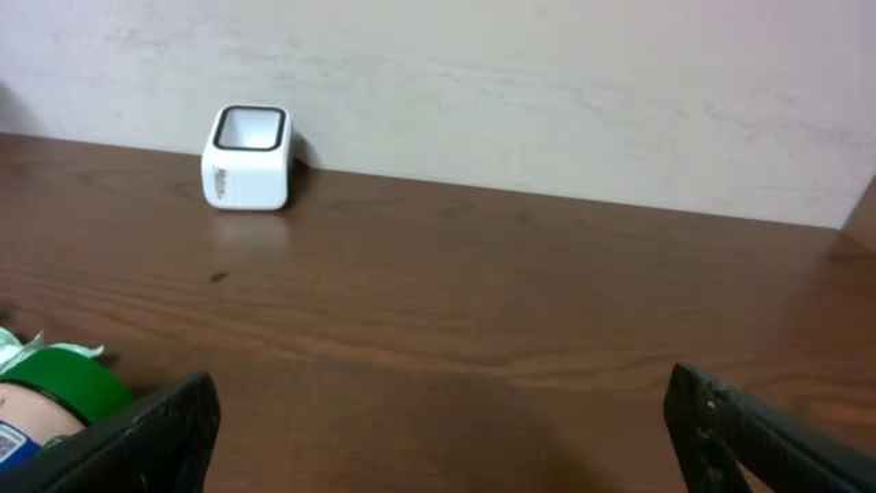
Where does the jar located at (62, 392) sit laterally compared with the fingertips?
17.4 centimeters left

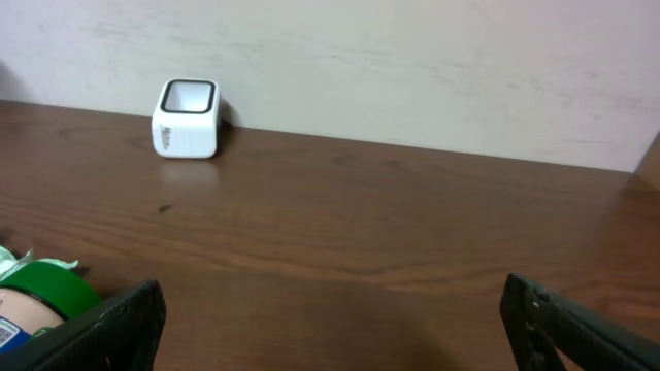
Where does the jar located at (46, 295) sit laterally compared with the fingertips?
17.5 centimeters left

